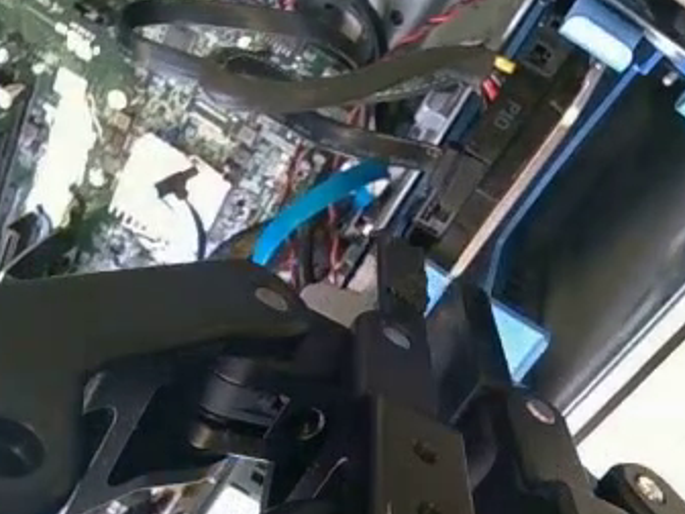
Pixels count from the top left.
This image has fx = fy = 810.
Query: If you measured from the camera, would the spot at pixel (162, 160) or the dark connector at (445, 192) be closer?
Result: the dark connector at (445, 192)
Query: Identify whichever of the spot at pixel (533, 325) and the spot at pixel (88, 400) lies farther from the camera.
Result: the spot at pixel (533, 325)
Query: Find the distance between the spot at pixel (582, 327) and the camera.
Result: 24 cm
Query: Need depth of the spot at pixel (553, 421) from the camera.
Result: 12 cm
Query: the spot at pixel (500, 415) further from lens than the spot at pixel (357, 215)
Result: no
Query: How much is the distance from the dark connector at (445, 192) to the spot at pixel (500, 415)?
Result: 9 cm
